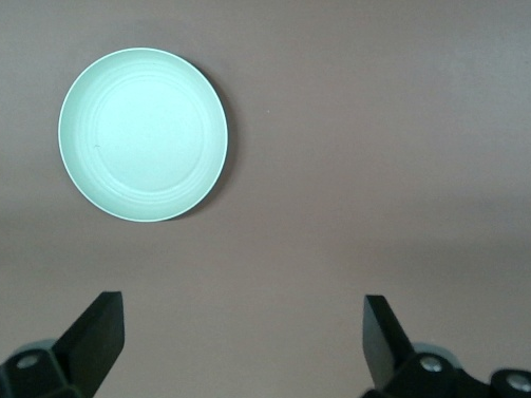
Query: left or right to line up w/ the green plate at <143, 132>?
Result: left
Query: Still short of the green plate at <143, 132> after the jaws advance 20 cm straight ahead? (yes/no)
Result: yes
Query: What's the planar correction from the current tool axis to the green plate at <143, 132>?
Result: left 16.2 cm / up 4.3 cm
